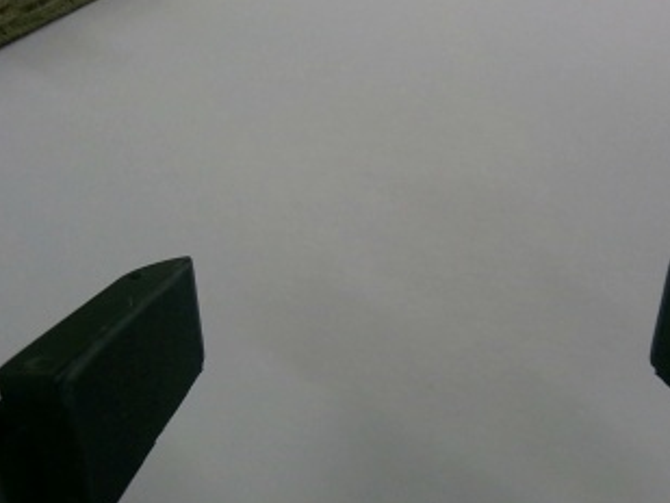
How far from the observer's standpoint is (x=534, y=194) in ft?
0.76

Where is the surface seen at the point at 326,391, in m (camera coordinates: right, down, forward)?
(-0.003, 0.057, 0.194)

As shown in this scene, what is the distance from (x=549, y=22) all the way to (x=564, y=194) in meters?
0.15

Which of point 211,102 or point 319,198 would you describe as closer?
point 319,198

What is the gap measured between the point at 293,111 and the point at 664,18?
0.25 metres

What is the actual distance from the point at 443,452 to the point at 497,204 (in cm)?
12.2

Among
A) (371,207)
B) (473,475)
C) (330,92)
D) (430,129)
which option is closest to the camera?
(473,475)

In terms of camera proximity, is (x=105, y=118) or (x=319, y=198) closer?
(x=319, y=198)

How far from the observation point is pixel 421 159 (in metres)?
0.26

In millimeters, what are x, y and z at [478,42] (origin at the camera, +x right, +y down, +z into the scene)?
(96, -140, 307)

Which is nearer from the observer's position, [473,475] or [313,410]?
[473,475]

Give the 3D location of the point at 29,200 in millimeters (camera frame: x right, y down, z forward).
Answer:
(-172, -29, 284)

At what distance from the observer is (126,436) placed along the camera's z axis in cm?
7.1

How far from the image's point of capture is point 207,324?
0.22 m

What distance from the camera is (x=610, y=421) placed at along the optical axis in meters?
0.17

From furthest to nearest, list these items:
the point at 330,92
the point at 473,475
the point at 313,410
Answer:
1. the point at 330,92
2. the point at 313,410
3. the point at 473,475

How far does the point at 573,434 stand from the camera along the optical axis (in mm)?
168

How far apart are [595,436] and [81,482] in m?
0.17

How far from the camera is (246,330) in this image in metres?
0.22

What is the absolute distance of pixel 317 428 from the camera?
0.19m

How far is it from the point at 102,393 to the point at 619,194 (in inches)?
9.38

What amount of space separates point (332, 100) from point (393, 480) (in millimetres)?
217

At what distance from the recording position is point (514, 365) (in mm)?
186
